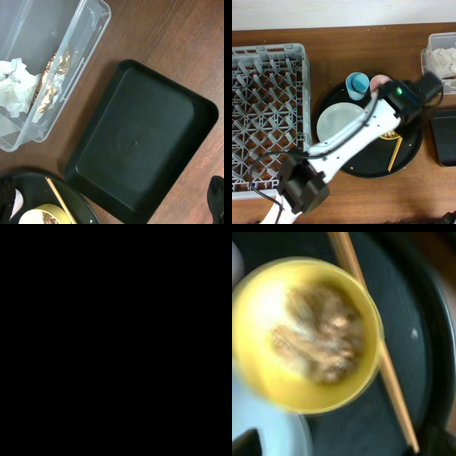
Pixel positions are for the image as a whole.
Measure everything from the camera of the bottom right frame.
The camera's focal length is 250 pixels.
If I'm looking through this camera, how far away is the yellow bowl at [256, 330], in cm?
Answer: 22 cm
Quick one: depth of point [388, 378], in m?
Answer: 0.24 m
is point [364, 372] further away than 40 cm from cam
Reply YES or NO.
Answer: NO
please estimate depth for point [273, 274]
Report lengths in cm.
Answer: 19 cm
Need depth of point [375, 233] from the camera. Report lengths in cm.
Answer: 22 cm
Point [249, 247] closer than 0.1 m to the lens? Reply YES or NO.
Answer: NO
